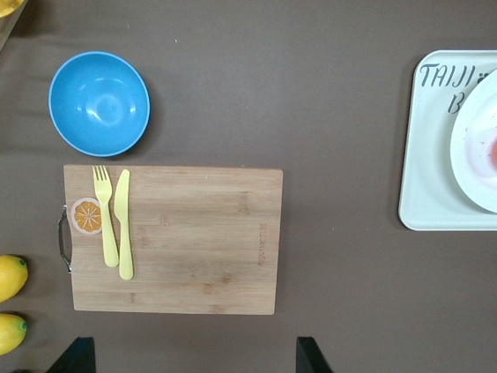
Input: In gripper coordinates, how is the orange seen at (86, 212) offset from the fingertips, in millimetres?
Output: 190 millimetres to the left, 36 millimetres up, 359 millimetres forward
